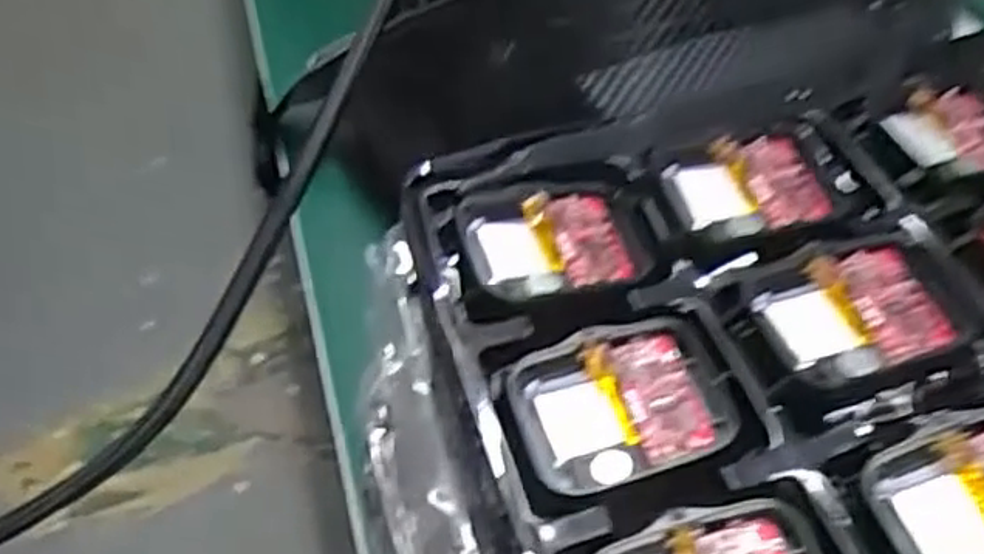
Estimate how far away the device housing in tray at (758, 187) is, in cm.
24.1
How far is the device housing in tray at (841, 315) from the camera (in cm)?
21.3
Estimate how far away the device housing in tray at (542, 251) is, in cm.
23.2
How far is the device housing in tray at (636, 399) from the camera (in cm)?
20.5
